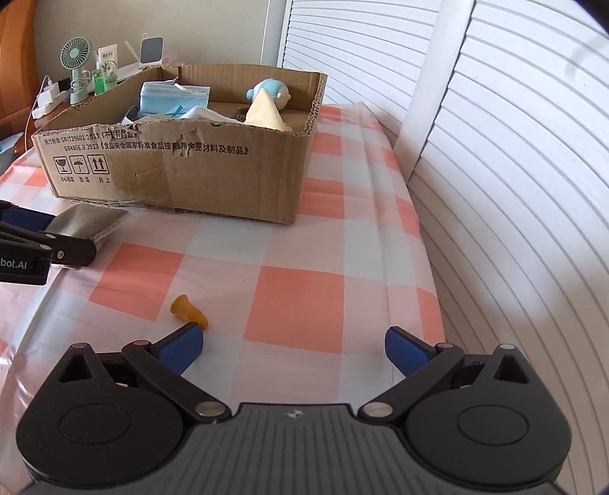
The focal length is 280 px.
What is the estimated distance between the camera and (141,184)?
19.2 cm

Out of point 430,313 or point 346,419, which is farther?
point 430,313

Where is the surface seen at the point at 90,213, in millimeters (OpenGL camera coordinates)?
(-154, 36, -170)

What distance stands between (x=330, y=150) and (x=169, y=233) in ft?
0.658

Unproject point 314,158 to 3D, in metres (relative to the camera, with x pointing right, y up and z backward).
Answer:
(0.021, 0.109, -0.287)

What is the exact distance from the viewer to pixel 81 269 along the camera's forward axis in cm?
16.8

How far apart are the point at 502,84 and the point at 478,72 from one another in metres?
0.035

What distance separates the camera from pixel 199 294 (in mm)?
170

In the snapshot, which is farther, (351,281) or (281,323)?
(351,281)

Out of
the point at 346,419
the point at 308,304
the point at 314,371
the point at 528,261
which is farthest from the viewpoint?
the point at 528,261

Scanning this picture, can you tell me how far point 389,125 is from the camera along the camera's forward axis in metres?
0.420

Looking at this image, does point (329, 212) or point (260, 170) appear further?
point (329, 212)

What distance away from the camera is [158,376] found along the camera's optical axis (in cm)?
6.6

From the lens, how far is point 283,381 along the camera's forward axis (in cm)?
14.0

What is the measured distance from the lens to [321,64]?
58.3 cm

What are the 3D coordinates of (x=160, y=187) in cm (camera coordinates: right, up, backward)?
(-10.3, 5.6, -19.4)

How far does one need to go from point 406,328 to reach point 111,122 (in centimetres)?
38.1

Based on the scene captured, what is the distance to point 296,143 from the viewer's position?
0.161 meters

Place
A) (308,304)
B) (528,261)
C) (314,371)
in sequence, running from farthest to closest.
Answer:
1. (528,261)
2. (308,304)
3. (314,371)

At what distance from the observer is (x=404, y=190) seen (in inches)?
11.14

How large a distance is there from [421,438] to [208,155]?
184 millimetres

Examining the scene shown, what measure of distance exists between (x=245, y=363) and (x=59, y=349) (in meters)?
0.124

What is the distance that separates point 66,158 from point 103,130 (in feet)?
0.199
